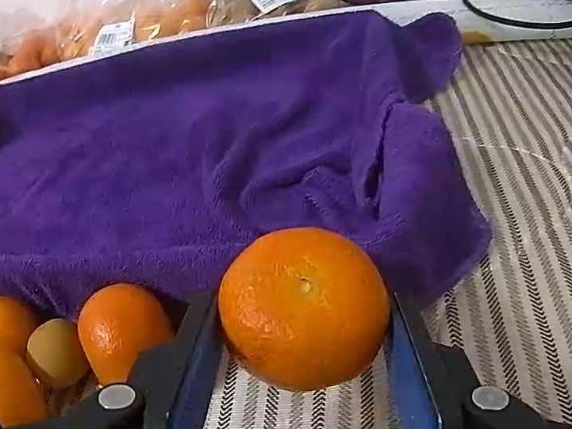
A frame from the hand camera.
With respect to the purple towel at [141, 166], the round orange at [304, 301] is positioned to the right in the frame.
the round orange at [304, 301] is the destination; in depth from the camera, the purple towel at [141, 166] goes closer
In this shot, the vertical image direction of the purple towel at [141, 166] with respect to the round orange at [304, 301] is up.
